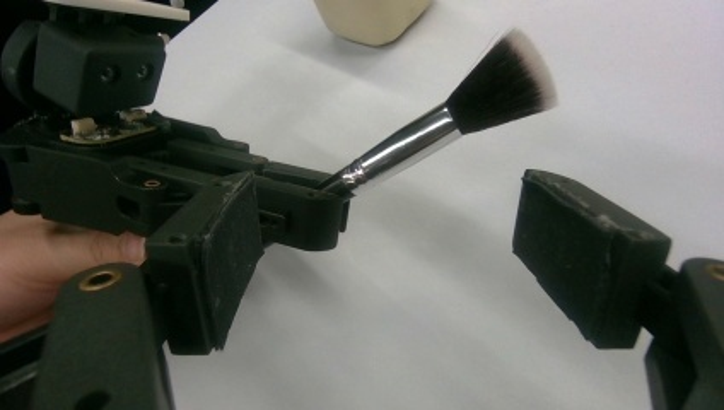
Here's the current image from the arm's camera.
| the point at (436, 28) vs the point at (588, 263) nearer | point at (588, 263) |
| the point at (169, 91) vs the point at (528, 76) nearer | point at (528, 76) |
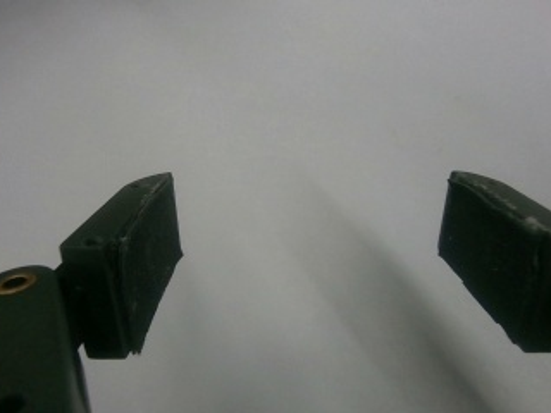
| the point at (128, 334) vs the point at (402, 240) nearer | point at (128, 334) |
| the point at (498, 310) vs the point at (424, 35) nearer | point at (498, 310) |
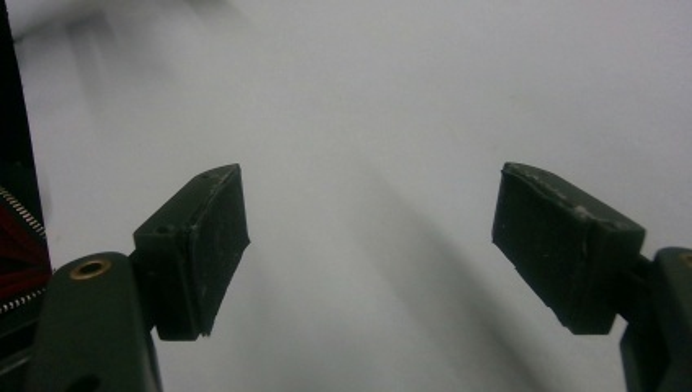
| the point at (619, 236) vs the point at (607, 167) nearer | point at (619, 236) |
